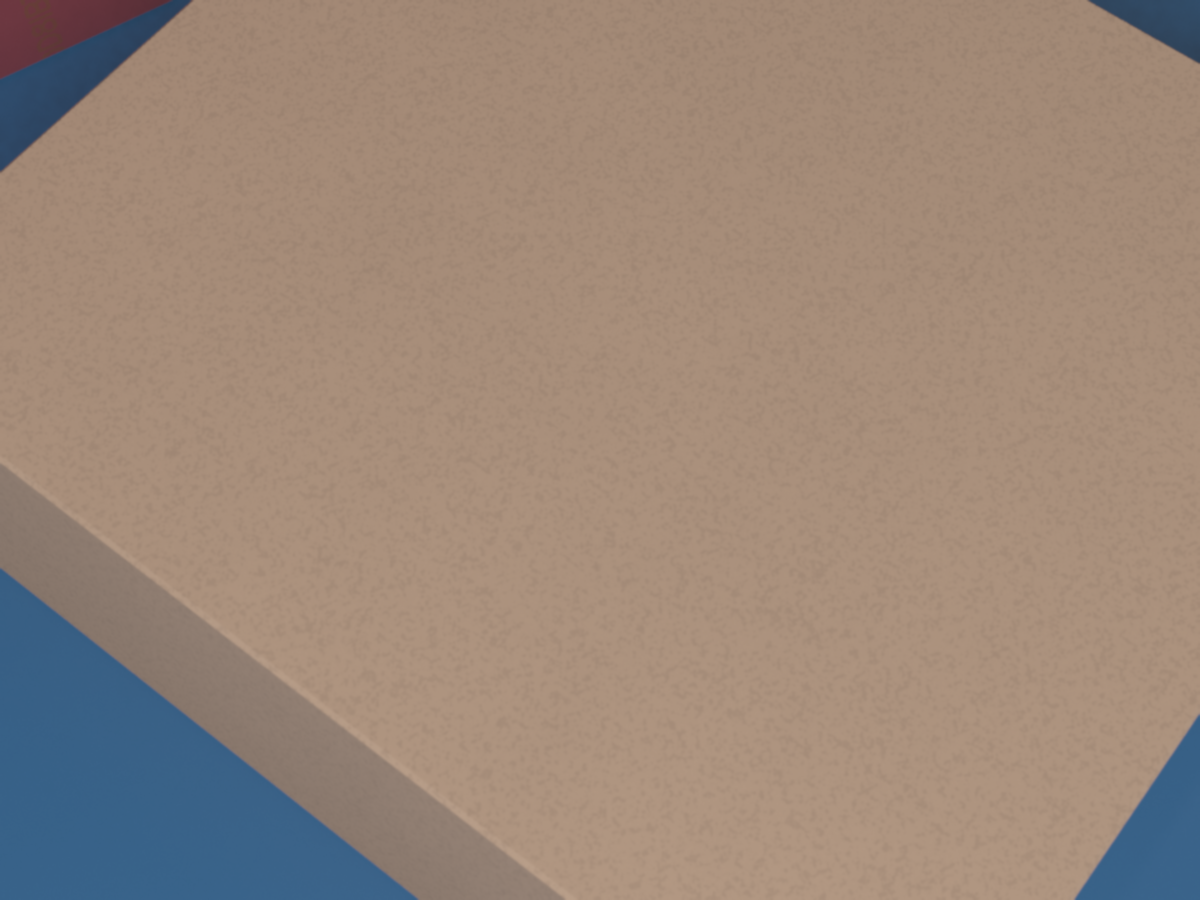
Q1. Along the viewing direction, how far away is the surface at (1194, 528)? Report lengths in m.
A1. 0.31 m.

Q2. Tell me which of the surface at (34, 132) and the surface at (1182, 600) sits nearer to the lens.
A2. The surface at (1182, 600).

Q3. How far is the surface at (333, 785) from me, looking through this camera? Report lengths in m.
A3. 0.33 m.

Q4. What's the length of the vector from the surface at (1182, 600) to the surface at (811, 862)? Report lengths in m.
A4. 0.07 m.

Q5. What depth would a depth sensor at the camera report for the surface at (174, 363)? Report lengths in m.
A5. 0.32 m.

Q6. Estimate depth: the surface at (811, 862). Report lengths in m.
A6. 0.28 m.

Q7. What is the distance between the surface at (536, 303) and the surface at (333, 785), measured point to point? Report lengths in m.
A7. 0.08 m.

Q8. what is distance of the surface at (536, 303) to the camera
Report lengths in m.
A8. 0.32 m.

